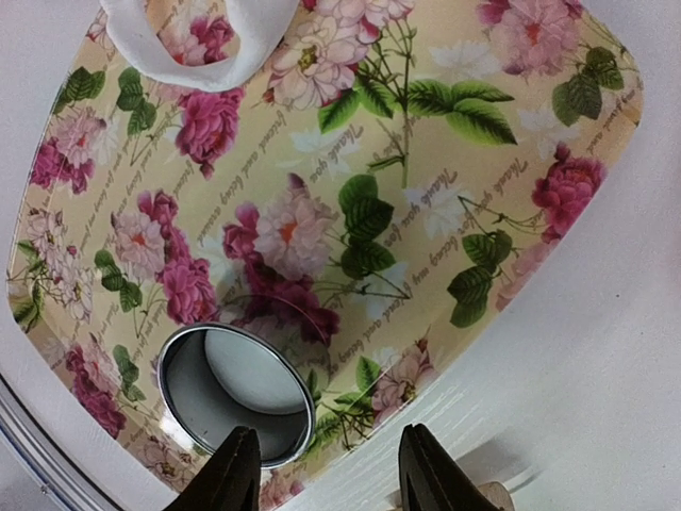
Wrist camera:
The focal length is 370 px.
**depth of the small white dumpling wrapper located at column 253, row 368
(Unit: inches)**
I'd say 5.8 in.

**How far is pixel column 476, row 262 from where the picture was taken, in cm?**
Roughly 12.4 cm.

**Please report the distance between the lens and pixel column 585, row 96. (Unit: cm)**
10.2 cm, roughly.

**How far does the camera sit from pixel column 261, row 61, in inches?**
I'd estimate 4.2 in.

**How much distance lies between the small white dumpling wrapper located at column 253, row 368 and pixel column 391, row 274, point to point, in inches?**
Straight line: 2.8 in.

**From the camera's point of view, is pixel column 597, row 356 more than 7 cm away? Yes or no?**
yes

